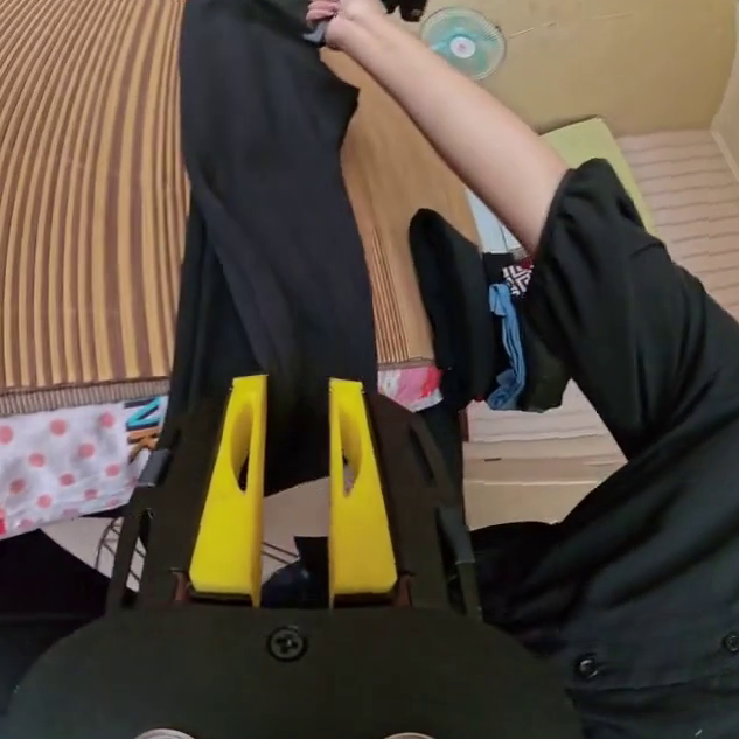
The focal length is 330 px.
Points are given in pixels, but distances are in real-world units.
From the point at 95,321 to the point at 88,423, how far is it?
2.28 inches

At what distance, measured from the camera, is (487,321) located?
696mm

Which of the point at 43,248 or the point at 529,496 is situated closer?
the point at 43,248

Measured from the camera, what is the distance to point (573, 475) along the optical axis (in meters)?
1.71

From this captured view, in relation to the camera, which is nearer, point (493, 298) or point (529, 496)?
point (493, 298)

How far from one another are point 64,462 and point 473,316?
0.63 metres

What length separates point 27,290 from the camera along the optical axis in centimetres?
10.6

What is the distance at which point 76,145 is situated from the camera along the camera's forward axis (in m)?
0.13

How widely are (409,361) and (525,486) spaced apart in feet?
5.20

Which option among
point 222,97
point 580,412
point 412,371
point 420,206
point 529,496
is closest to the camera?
point 222,97

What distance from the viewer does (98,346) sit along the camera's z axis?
14.1 centimetres

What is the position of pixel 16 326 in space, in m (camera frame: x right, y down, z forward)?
(-0.172, -0.025, 0.100)

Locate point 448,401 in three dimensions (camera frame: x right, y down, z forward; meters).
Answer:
(0.166, 0.064, 0.682)

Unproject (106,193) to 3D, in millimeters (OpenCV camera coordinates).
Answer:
(-161, -118, 148)

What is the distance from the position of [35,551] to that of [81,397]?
0.15m

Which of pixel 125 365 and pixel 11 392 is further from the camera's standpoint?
pixel 125 365

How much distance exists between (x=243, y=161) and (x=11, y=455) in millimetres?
281

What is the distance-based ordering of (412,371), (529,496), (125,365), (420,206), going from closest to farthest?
(125,365) → (412,371) → (420,206) → (529,496)

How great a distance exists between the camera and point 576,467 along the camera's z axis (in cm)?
188.8

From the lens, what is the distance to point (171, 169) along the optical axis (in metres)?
0.19

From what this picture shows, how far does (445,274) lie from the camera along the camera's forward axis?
23.46 inches

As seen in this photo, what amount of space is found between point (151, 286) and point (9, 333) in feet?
0.30

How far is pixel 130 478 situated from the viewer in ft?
0.52
